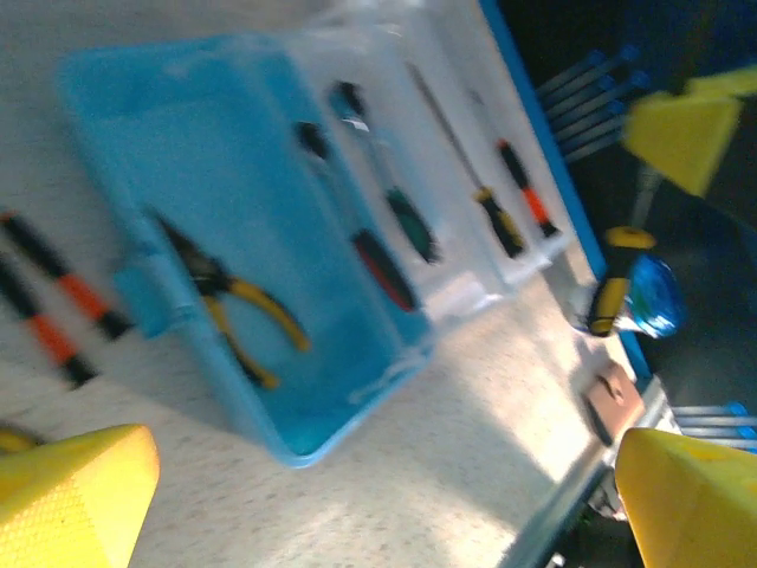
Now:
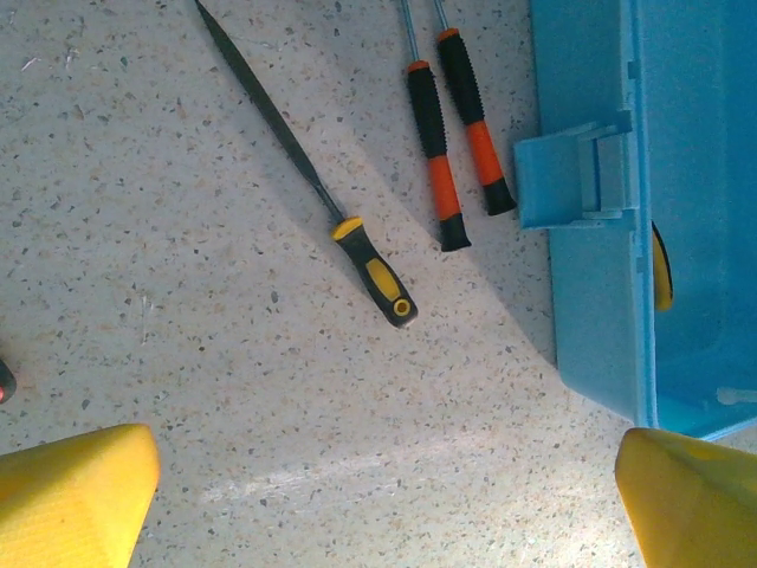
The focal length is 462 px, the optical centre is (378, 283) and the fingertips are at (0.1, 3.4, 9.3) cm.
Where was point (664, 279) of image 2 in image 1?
[292, 329]
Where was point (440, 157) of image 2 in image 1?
[40, 314]
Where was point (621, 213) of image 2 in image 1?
[179, 311]
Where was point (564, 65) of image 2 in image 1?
[117, 212]
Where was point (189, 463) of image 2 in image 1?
out of view
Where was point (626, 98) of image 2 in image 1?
[133, 234]
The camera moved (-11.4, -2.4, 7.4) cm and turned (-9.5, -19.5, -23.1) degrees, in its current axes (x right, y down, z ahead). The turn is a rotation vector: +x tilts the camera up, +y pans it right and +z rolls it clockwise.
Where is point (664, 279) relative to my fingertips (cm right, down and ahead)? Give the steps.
Match in image 1: (292, 329)
Lens distortion: small
Corrected for the turn = (292, 329) rotated by (9.5, 19.5, 23.1) degrees = (451, 248)
Disparity in x = 451 − 664 = -213 px
Pixels from centre = 451 − 378 = 73 px
Depth = (focal length × move right − pixels from centre × move ahead) / disparity = (462 × (-11.4) − 73 × 7.4) / (-213) = (-5266.8 − 540.2) / (-213) = -5807 / (-213) = 27.3 cm
Right of the camera ≈ 17.1 cm
Down from the camera ≈ -0.2 cm
Offset = (right, down, depth) − fingertips = (17.1, -0.2, 27.3) − (0.1, 3.4, 9.3) = (17.0, -3.6, 18.0) cm
Between the fingers? no
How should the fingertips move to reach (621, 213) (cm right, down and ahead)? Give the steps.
Match in image 1: (179, 311)
Lens distortion: small
Corrected for the turn = (179, 311) rotated by (9.5, 19.5, 23.1) degrees = (362, 191)
Disparity in x = 362 − 621 = -259 px
Pixels from centre = 362 − 378 = -16 px
Depth = (focal length × move right − pixels from centre × move ahead) / disparity = (462 × (-11.4) − (-16) × 7.4) / (-259) = (-5266.8 − (-118.4)) / (-259) = -5148.4 / (-259) = 19.9 cm
Right of the camera = (x − centre x) × depth / focal length = (621 − 378) × 19.9 / 462 = 10.5 cm
Down from the camera = (y − centre y) × depth / focal length = (213 − 283) × 19.9 / 462 = -3.0 cm
Offset = (right, down, depth) − fingertips = (10.5, -3.0, 19.9) − (0.1, 3.4, 9.3) = (10.4, -6.4, 10.6) cm
Between the fingers? no
